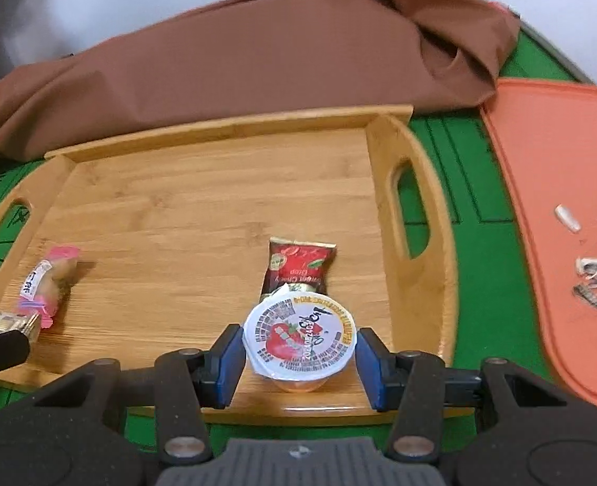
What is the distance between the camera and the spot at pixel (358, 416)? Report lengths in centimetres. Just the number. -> 16.0
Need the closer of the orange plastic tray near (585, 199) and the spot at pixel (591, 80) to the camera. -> orange plastic tray near (585, 199)
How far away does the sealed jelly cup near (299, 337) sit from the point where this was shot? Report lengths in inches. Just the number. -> 5.6
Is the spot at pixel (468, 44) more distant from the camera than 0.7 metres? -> No
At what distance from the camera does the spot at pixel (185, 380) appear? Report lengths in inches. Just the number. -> 3.2
